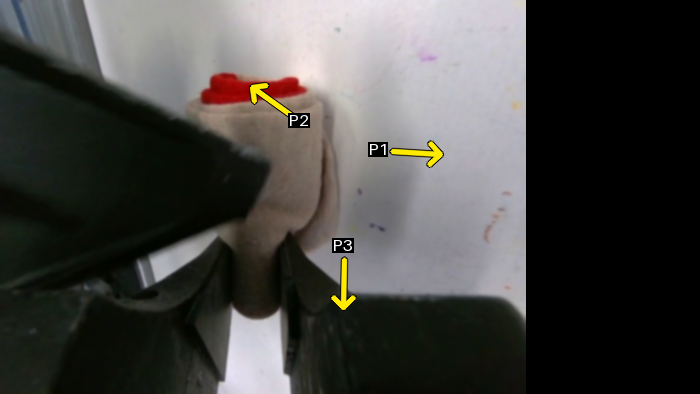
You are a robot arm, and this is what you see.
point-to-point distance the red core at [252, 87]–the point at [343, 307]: 82mm
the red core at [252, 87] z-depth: 101mm
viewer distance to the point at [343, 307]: 34mm
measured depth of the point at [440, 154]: 101mm
